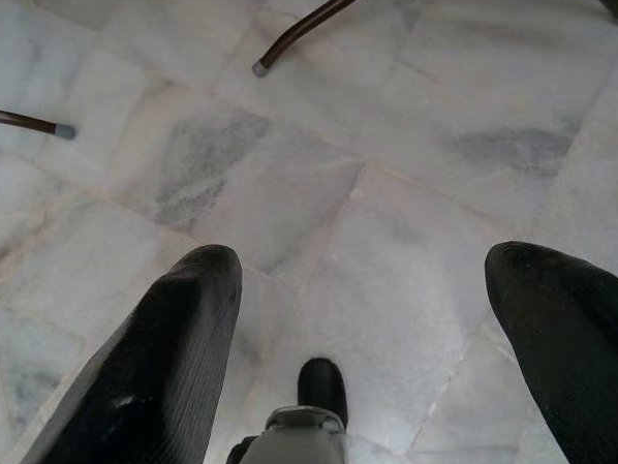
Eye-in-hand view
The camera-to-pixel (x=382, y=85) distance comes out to 74.5 cm.
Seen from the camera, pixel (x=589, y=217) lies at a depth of 65.5 cm.
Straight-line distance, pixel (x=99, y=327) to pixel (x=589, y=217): 82.4 cm.
